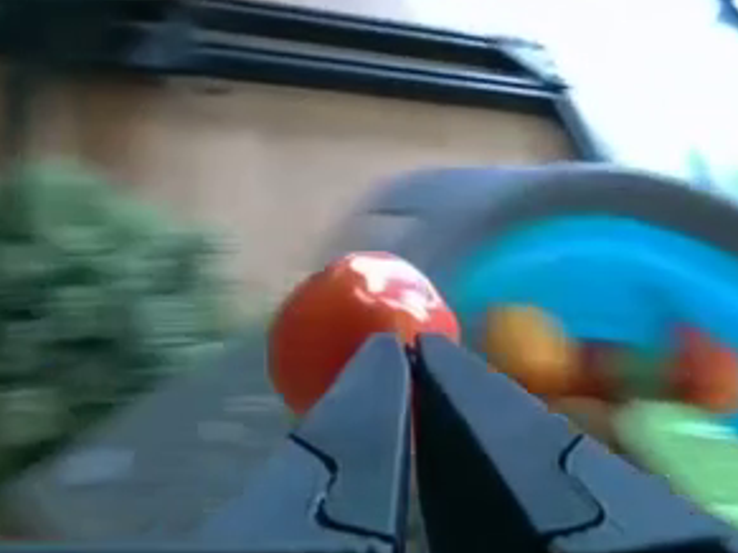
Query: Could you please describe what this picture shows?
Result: A gripper's two grey fingers are at a shiny round red object, with a bright blue rounded container of colourful items to the right and a blurry green leafy-looking mass to the left.
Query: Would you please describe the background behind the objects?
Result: There is a tan, wood-like panel with a dark frame along its top, and a very bright area at the upper right.
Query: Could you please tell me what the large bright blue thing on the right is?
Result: It looks like a rounded container, such as a bowl or basin, with colourful items in it.
Query: If I drew a straight line from the spot at <379, 419> to the round red fruit near <351, 313>, how long would it be?
Result: About 4.0 cm.
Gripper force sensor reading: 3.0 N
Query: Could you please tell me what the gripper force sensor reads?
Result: It reads 3.0 N.
